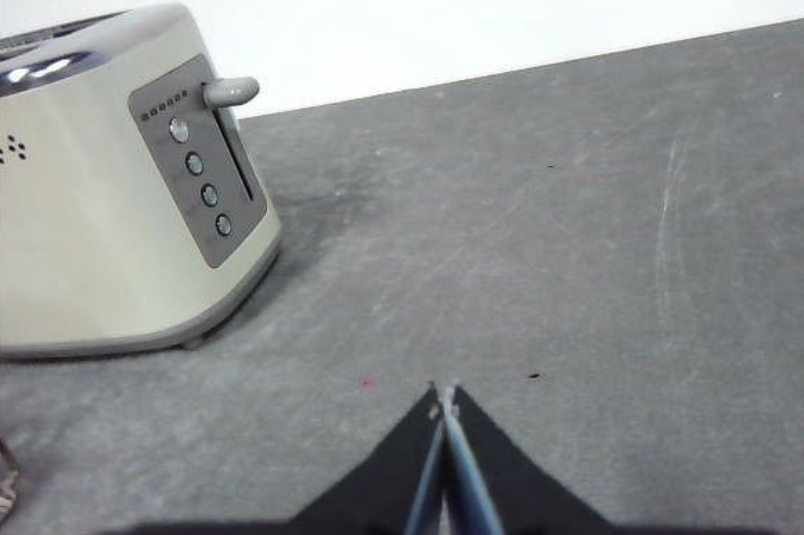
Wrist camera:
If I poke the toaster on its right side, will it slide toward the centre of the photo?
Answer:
no
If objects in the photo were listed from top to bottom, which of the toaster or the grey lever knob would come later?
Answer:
the toaster
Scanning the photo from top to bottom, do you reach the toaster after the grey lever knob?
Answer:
yes
